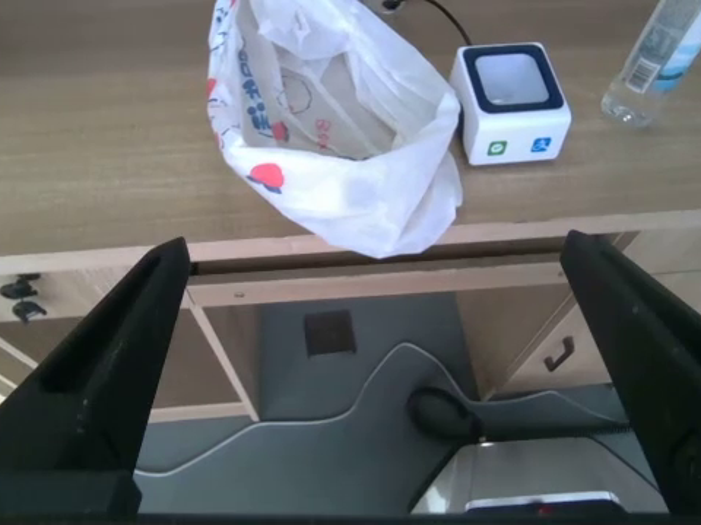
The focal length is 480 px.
Query: Find the distance between pixel [184, 495] and the camera.
Result: 0.955 metres
Query: Find the distance between pixel [0, 200] and the camera.
Result: 0.459 metres
Query: Find the distance between pixel [421, 441] and the camera.
Result: 1.030 metres
Query: Find the distance between pixel [526, 242] and the camera.
Result: 0.565 metres
Query: Find the distance between pixel [617, 193] and the camera.
Result: 0.495 metres
Query: Find the distance between pixel [244, 393] and the camera.
Result: 0.885 metres
Query: what depth is pixel [544, 362] at
Result: 0.869 metres
